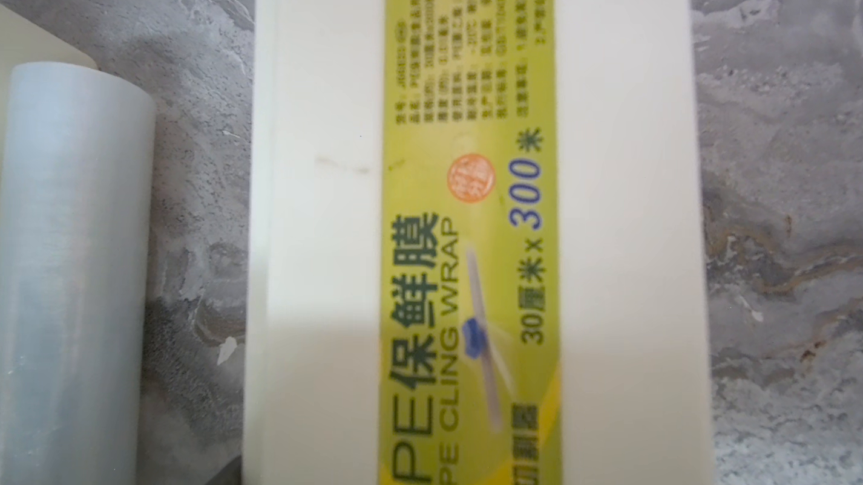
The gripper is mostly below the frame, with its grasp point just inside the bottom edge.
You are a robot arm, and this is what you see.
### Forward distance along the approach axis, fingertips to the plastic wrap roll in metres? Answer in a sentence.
The approach depth from the fingertips to the plastic wrap roll is about 0.058 meters.

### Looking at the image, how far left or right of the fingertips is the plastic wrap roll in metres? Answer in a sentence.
The left/right gap between the gripper fingers and the plastic wrap roll measures 0.145 meters to the left.

